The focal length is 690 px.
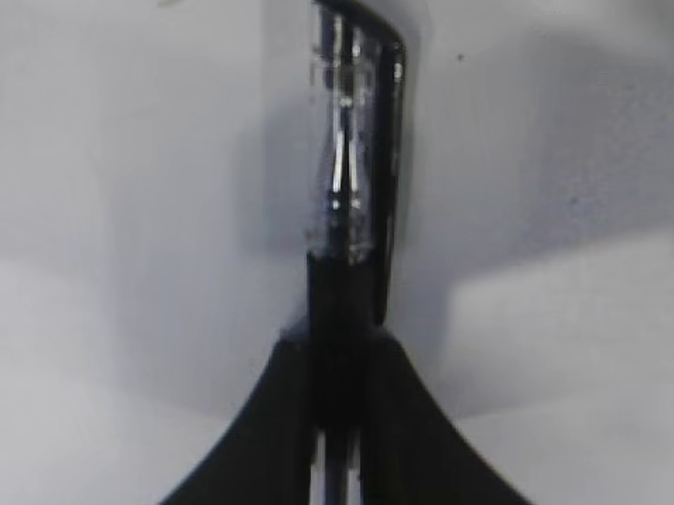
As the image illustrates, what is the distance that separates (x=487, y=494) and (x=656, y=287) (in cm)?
5.4

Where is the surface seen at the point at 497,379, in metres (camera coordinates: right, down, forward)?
(0.027, 0.022, 0.119)

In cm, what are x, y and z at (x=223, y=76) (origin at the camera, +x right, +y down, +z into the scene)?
(-1.6, -2.5, 9.8)

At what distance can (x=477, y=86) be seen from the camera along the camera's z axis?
0.319 feet

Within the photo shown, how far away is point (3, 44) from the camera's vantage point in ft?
0.318

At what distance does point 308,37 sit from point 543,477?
3.49 inches

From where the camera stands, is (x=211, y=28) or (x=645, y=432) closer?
(x=211, y=28)

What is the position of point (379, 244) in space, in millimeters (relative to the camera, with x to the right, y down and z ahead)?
(6, -1, 104)

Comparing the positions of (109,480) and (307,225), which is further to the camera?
(109,480)

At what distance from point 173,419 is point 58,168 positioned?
4.9 cm

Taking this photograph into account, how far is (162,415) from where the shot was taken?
125 mm

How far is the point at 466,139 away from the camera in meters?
0.101

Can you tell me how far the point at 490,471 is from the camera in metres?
0.080

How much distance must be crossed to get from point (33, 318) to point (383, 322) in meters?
0.059

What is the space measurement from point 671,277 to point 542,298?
20 millimetres

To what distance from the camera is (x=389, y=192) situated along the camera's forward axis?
101mm

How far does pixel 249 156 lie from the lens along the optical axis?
0.103 metres

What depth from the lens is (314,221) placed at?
10.3 centimetres

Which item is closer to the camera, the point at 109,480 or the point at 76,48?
the point at 76,48

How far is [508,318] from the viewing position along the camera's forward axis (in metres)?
0.114
